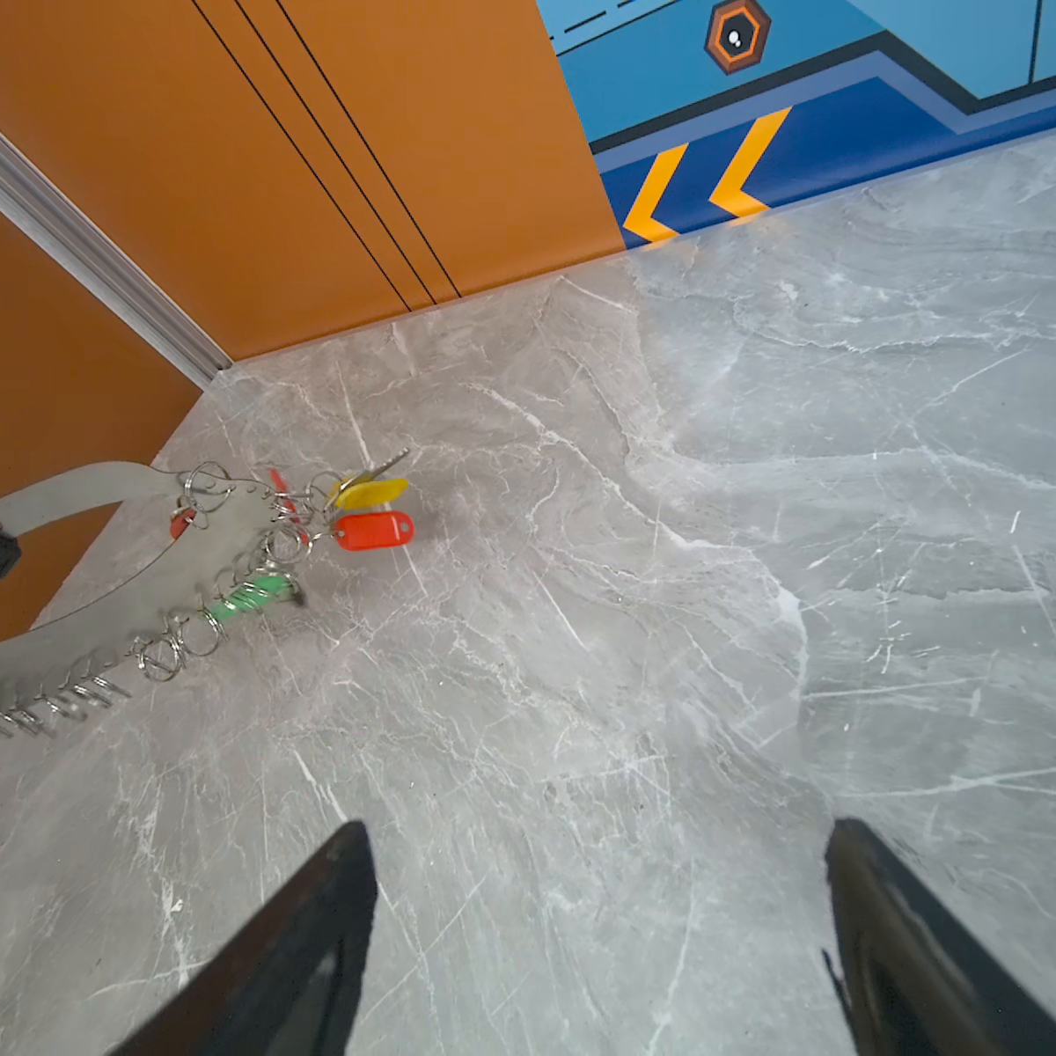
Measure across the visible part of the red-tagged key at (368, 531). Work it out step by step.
Actual span ≈ 6.0 cm
Edge pixels: (335, 535), (413, 526)
Apparent span = sqrt((413 - 335)^2 + (535 - 526)^2) = 79 px
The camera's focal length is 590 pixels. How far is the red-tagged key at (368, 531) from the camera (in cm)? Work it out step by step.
Depth = focal length * actual span / apparent span = 590 * 6.0 / 79 = 44.8 cm
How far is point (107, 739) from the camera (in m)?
0.439
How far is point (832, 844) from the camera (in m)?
0.097
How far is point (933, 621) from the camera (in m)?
0.259
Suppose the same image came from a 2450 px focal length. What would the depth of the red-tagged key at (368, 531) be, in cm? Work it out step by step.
Depth = focal length * actual span / apparent span = 2450 * 6.0 / 79 = 186.1 cm
